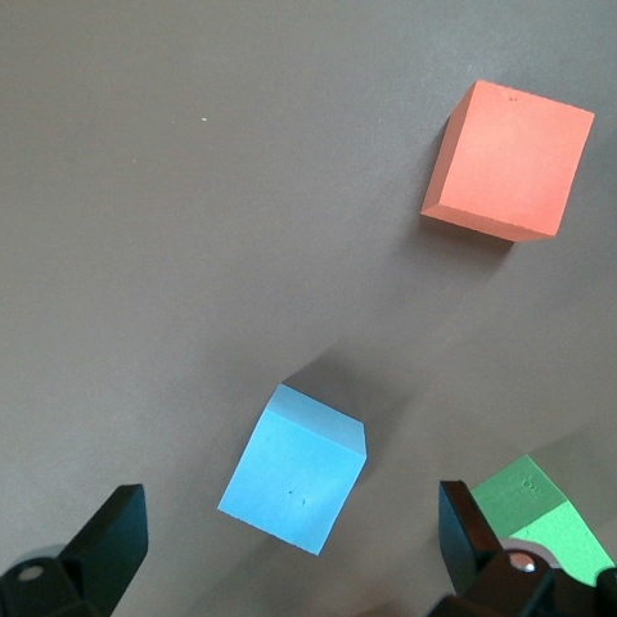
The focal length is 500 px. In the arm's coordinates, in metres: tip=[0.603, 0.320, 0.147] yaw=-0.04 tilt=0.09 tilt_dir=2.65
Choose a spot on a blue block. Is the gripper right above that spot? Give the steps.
Blue block: pixel (304, 456)
Spot straight below the gripper: (324, 387)
Error right in the image: about -0.007 m
Error up in the image: about -0.023 m
Image right, in the arm's axes = (cos(yaw), sin(yaw)) = (cos(-0.04), sin(-0.04)) = (0.999, -0.040)
Image up, in the arm's axes = (-sin(yaw), cos(yaw)) = (0.040, 0.999)
Move = error right * image right + error up * image up = -0.007 * (0.999, -0.040) + (-0.023) * (0.040, 0.999) = (-0.008, -0.023) m
Goal = tip + move = (0.603, 0.320) + (-0.008, -0.023) = (0.595, 0.297) m
Length of the move = sqrt((-0.008)^2 + (-0.023)^2) = 0.024 m
Lined up (within 0.02 m)? 0.024 >= 0.02, so no
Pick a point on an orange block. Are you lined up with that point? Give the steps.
Orange block: pixel (512, 147)
Spot straight below the gripper: (324, 387)
Error right in the image: about 0.097 m
Error up in the image: about 0.130 m
Image right, in the arm's axes = (cos(yaw), sin(yaw)) = (cos(-0.04), sin(-0.04)) = (0.999, -0.040)
Image up, in the arm's axes = (-sin(yaw), cos(yaw)) = (0.040, 0.999)
Move = error right * image right + error up * image up = 0.097 * (0.999, -0.040) + 0.130 * (0.040, 0.999) = (0.102, 0.126) m
Goal = tip + move = (0.603, 0.320) + (0.102, 0.126) = (0.705, 0.446) m
Length of the move = sqrt(0.102^2 + 0.126^2) = 0.162 m
Lined up (within 0.02 m)? 0.162 >= 0.02, so no
